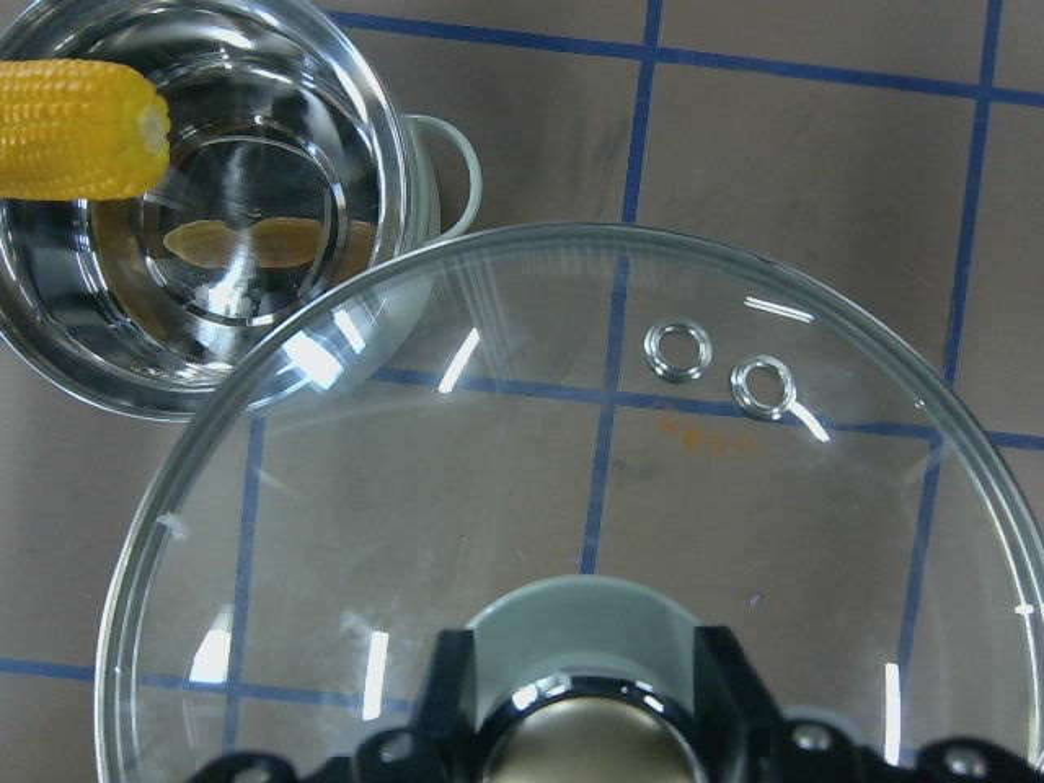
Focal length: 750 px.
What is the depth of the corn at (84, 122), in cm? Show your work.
Physical size: about 5.1 cm
Edges: (84, 61), (84, 198)
Size in pixels = 198 - 61 = 137 px
Depth = focal length * physical size / size in pixels = 750 * 5.1 / 137 = 27.9 cm
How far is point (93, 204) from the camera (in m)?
0.447
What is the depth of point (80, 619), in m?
0.535
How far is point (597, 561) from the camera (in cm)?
50.9
